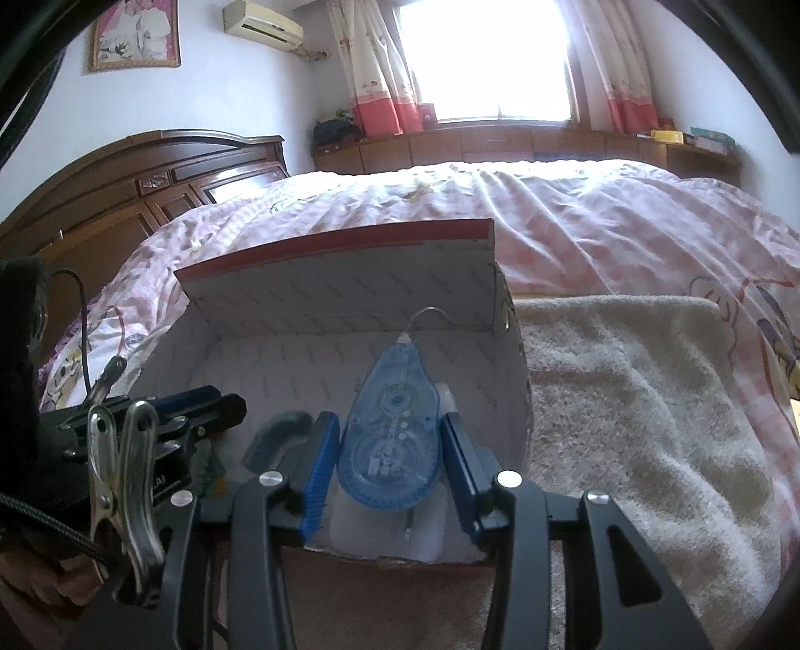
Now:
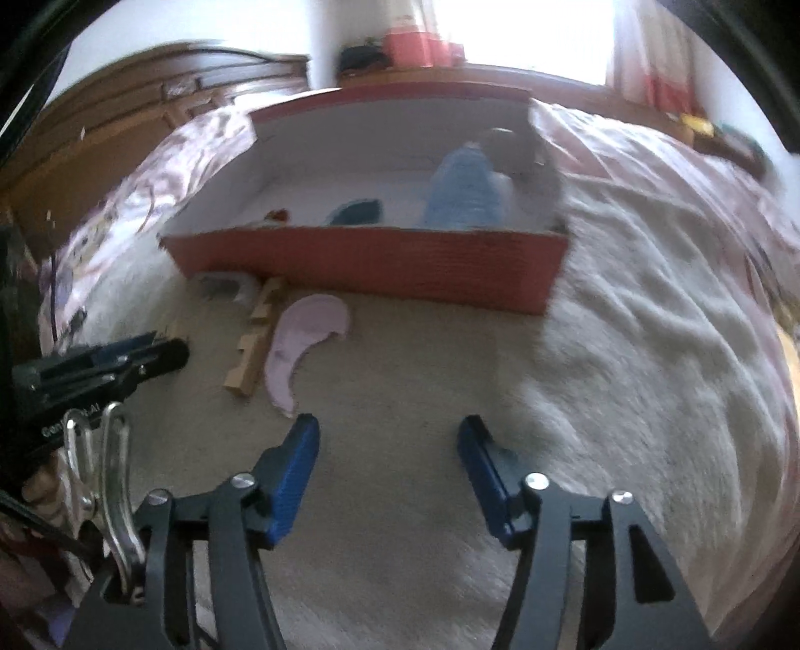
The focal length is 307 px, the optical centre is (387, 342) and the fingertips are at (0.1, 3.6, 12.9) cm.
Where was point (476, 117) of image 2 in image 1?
[423, 264]
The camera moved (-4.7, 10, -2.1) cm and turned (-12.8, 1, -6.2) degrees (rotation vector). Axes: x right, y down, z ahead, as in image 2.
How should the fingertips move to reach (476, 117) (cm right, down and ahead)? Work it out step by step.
In image 1: (423, 264)
Lens distortion: too large to triangulate
Depth by eye ≈ 19.6 cm
Right of the camera ≈ 7.5 cm
Down from the camera ≈ -18.7 cm
From the fingertips = (right, down, depth) − fingertips = (7.5, -18.7, 19.6) − (0.1, 3.6, 12.9) = (7.4, -22.3, 6.7) cm
Between the fingers? no
